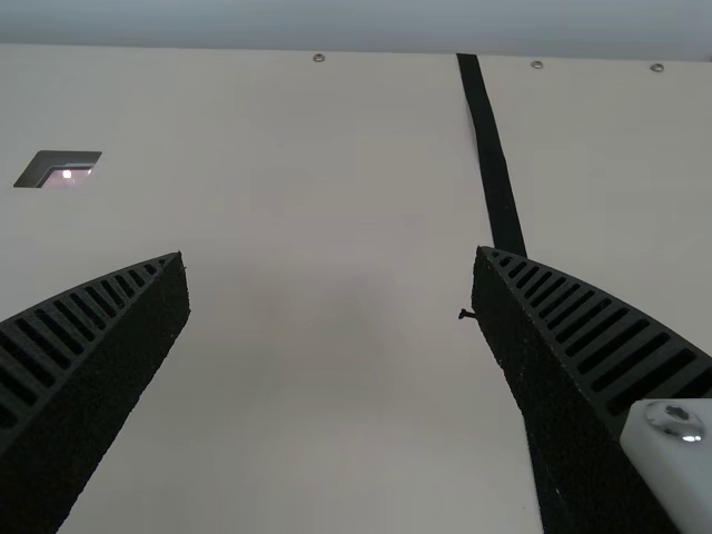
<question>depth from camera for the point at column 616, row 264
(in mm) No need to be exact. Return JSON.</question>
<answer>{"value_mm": 336}</answer>
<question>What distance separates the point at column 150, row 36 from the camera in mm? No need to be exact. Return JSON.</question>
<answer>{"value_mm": 552}</answer>
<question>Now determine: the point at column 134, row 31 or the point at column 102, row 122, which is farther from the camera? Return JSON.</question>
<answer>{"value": "point at column 134, row 31"}</answer>
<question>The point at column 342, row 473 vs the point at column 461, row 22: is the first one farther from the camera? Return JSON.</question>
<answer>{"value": false}</answer>
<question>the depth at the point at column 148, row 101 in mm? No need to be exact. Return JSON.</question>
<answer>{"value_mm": 458}</answer>
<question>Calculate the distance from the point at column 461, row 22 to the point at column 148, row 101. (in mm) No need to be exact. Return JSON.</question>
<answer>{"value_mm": 374}</answer>
